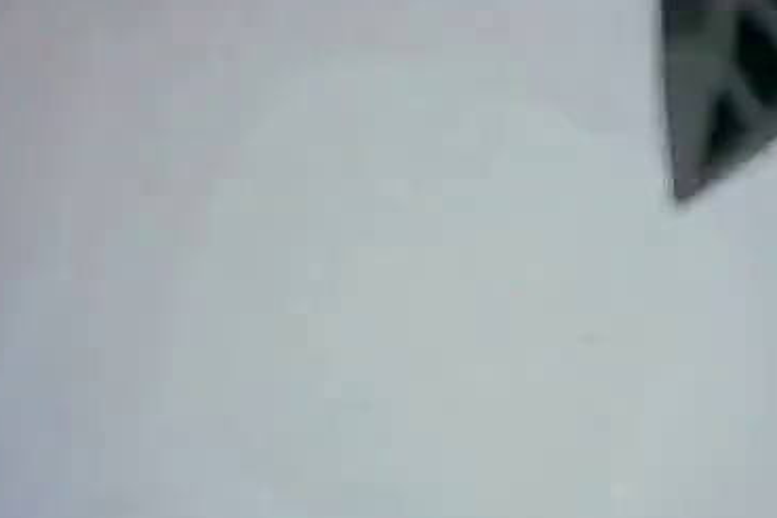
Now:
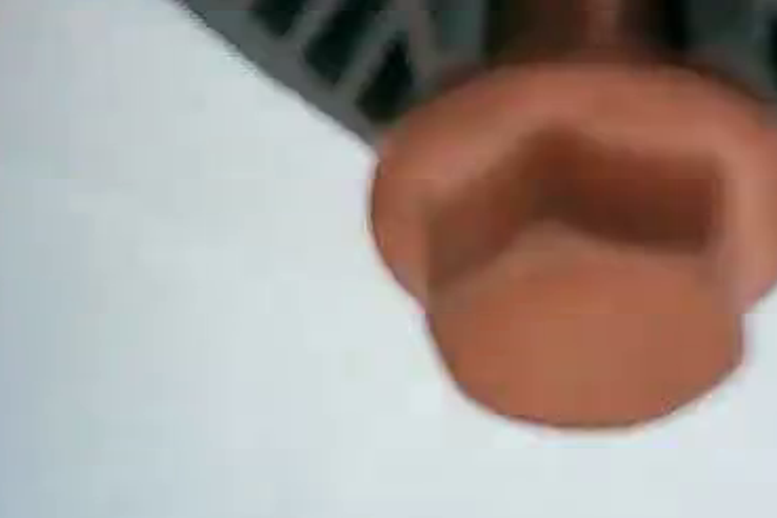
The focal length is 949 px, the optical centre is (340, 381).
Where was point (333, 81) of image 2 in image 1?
moved
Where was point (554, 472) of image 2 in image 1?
[679, 344]
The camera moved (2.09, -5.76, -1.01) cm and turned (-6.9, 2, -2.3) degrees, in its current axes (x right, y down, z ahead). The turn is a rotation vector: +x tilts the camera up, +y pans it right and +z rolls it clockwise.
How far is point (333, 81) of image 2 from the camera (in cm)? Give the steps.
In image 1: it moved, so can't triangulate
Depth by eye ≈ 7.2 cm
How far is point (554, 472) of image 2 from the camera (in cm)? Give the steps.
In image 1: (679, 344)
Lens distortion: small
With the camera's turn undone = (679, 344) rotated by (6.9, -2, 2.3) degrees = (649, 243)
Shift in y = 243 − 472 = -229 px
Pixels from centre = 243 − 381 = -138 px
Depth = (focal length × move down − pixels from centre × move ahead) ÷ shift = (949 × (-5.76) − (-138) × (-1.01)) ÷ (-229) = (-5466.24 − 139.38) ÷ (-229) = -5605.62 ÷ (-229) = 24.5 cm
